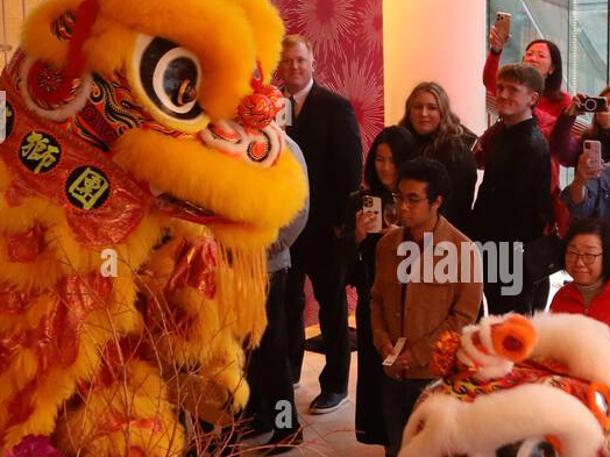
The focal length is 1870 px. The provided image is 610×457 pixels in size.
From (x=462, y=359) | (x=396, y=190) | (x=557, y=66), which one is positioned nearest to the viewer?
(x=462, y=359)

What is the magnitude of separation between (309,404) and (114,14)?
3274 millimetres

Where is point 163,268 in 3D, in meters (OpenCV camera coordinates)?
(-0.40, 0.11, 5.38)

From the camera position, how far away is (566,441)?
4.19 m

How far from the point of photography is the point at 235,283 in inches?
213

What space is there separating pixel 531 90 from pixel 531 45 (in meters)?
0.73

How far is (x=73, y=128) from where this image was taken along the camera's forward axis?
17.4ft

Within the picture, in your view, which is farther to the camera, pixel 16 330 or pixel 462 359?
pixel 16 330

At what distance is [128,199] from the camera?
17.4 ft

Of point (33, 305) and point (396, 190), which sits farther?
point (396, 190)

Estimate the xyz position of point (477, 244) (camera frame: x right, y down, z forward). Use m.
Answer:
(0.66, 0.06, 7.10)

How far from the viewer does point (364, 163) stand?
8.31 m

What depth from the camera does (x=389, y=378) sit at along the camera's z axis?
22.9ft

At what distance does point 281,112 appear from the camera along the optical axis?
5.61 m

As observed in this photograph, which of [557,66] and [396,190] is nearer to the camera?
[396,190]

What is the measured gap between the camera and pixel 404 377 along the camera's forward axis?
6.79 meters

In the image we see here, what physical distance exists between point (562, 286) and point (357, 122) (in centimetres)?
237

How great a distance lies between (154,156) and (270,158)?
0.39 metres

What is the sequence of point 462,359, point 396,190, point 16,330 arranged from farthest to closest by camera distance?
point 396,190
point 16,330
point 462,359

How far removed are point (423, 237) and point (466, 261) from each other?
7.0 inches

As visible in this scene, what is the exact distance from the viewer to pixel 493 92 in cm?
853

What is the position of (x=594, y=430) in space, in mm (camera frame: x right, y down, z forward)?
(654, 458, 4197)

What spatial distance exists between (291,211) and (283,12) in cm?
312
